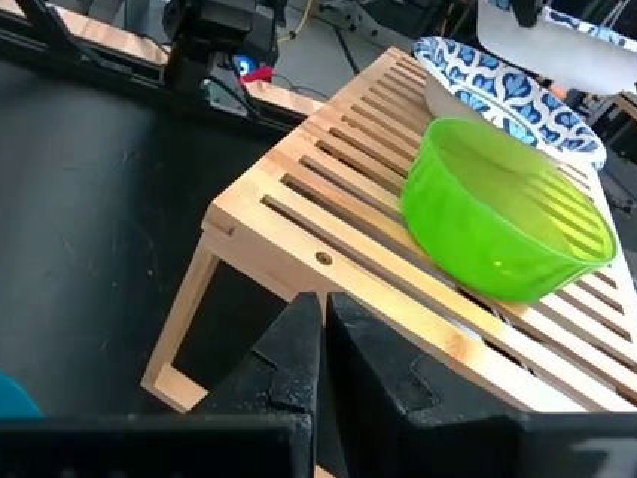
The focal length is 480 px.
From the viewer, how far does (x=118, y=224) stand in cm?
41.8

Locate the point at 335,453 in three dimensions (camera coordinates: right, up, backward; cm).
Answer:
(1.2, -15.5, -35.3)

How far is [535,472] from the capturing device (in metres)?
0.037

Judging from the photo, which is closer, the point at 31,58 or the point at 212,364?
the point at 212,364

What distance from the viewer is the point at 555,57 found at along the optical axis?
402 mm

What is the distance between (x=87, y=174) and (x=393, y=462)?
1.497ft

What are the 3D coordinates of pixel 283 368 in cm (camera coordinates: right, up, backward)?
(-0.5, -1.9, -7.0)

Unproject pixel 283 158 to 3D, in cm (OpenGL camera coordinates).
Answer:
(-2.1, 4.7, -28.2)

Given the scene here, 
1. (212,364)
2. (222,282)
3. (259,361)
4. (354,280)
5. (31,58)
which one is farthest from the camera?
(31,58)

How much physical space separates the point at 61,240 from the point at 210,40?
1.020 ft

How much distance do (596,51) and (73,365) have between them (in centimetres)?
45.2

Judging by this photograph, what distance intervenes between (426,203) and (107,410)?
232mm

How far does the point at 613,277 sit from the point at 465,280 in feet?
0.523

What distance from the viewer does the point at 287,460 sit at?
35mm

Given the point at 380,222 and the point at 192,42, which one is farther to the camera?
the point at 192,42

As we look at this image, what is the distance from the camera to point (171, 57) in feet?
1.906

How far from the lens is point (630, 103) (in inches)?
128.41

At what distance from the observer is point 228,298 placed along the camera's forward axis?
415mm

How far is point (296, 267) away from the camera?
0.225m

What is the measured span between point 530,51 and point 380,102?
0.417 feet

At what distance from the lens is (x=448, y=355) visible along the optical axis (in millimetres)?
224

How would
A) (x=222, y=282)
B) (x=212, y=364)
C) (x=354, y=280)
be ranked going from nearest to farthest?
(x=354, y=280) → (x=212, y=364) → (x=222, y=282)

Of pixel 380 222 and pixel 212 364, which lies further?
pixel 212 364
